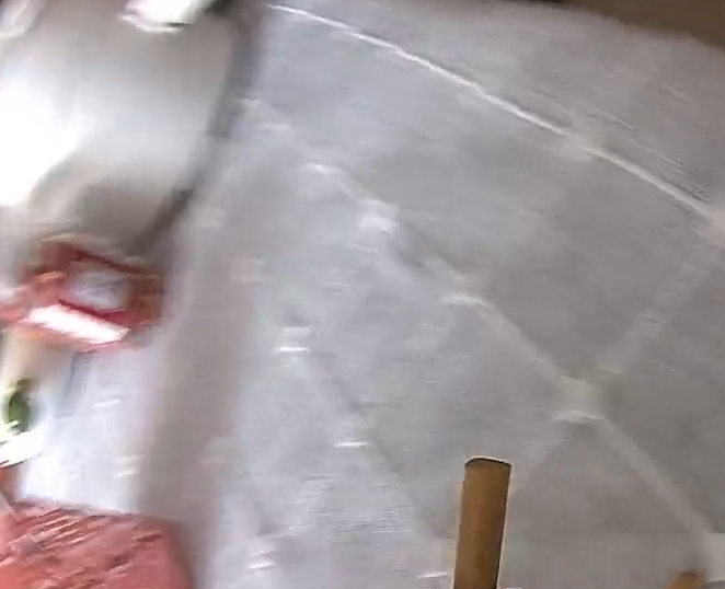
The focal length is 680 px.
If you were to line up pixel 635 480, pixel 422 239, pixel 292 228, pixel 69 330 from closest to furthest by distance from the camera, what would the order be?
1. pixel 635 480
2. pixel 422 239
3. pixel 292 228
4. pixel 69 330

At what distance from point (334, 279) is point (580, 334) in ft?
0.446

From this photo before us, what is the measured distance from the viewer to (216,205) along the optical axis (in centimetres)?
43.3

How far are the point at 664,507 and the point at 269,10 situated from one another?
0.468 meters

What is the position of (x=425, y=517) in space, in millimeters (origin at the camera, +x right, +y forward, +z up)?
(21, 226, -78)

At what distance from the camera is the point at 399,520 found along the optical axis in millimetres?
235

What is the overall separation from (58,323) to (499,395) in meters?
0.300

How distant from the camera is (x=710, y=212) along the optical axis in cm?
18.9

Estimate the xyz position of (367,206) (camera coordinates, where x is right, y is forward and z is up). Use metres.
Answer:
(0.002, 0.317, 0.042)

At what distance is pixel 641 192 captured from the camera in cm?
21.1

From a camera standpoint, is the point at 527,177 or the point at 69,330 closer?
the point at 527,177

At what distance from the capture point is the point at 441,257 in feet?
0.882

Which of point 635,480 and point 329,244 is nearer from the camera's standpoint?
point 635,480

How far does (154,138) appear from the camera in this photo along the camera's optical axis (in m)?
0.430

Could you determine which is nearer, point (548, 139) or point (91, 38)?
point (548, 139)

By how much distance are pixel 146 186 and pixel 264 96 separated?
0.098 metres

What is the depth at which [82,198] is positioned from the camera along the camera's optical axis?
425 mm

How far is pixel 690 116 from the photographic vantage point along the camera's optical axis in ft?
0.681

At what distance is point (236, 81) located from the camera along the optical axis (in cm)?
46.8

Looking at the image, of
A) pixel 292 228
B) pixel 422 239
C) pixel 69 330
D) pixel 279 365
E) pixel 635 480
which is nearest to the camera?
pixel 635 480

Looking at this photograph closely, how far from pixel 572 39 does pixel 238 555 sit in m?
0.275

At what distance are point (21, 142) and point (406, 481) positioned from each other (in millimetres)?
323

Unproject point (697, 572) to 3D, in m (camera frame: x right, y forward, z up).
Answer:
(0.088, 0.151, -0.071)
